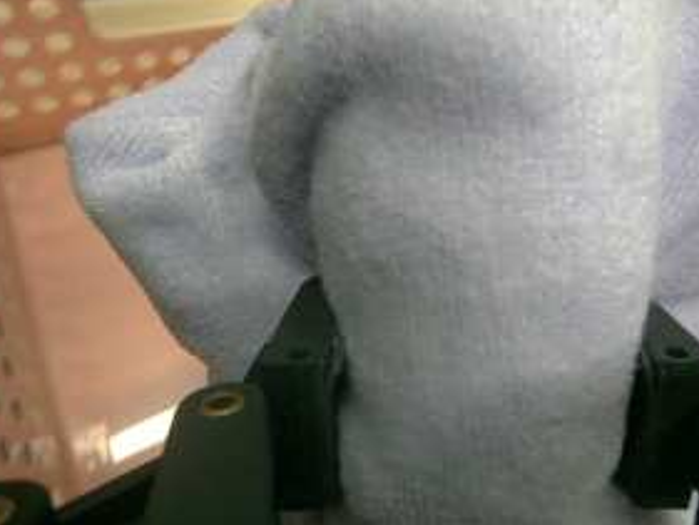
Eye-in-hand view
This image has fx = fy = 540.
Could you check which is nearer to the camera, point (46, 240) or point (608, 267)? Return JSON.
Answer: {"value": "point (608, 267)"}
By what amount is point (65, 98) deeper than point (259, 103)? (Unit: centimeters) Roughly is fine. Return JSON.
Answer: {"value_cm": 17}
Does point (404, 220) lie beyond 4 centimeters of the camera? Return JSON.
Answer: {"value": true}
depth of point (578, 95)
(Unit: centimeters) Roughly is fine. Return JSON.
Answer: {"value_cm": 6}
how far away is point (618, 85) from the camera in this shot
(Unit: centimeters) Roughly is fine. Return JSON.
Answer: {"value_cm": 6}
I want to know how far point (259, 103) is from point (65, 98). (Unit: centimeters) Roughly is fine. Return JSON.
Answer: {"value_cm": 21}
